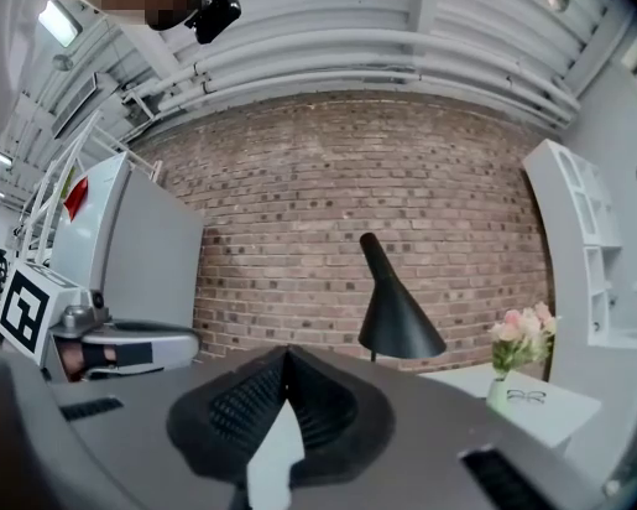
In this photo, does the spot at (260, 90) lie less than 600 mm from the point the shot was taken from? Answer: No.
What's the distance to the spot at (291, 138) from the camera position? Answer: Approximately 41.4 in.
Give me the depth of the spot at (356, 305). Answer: Approximately 33.1 in.
